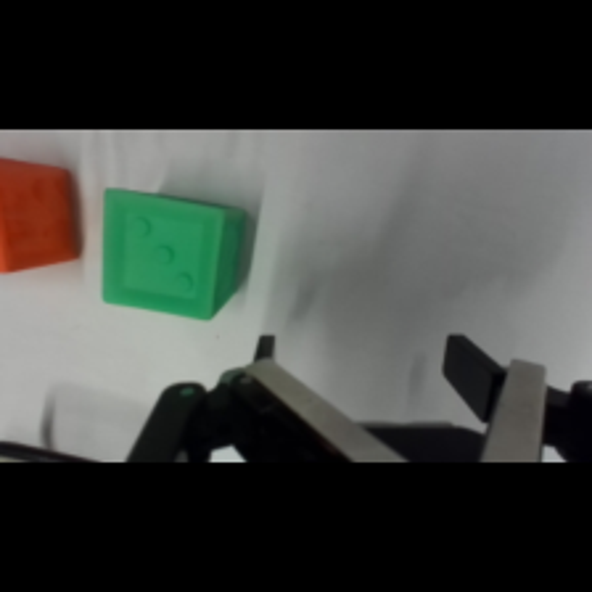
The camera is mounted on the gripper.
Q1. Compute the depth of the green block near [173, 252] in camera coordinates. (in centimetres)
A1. about 14.5 cm

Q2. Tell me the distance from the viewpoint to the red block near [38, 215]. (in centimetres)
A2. about 16.7 cm

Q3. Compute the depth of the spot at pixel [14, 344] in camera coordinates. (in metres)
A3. about 0.210 m

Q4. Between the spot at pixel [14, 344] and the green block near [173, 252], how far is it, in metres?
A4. about 0.154 m

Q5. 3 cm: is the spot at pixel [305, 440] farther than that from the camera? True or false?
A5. true

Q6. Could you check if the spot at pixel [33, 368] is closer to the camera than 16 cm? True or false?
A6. false

